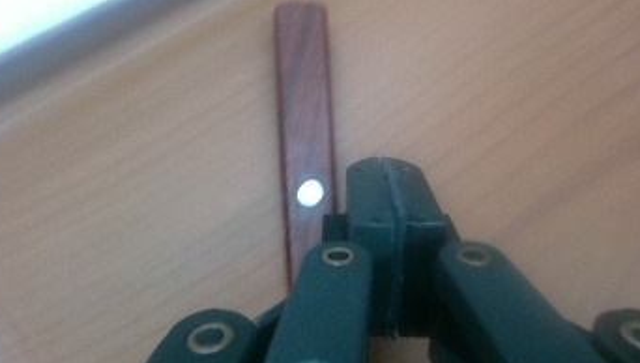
(1) Say which is more distant from the camera: the wooden tray at 549,83 or the spot at 199,225.
[1] the spot at 199,225 [2] the wooden tray at 549,83
Solution: 2
(2) Say which is more distant from the camera: the spot at 180,311 or the spot at 38,30.
[1] the spot at 180,311 [2] the spot at 38,30
Solution: 2
(3) Say which is more distant from the camera: the spot at 289,100 or the spot at 562,58.
[1] the spot at 562,58 [2] the spot at 289,100
Solution: 1
(4) Say which is more distant from the camera: the spot at 79,333 or the spot at 586,146.
[1] the spot at 79,333 [2] the spot at 586,146
Solution: 2
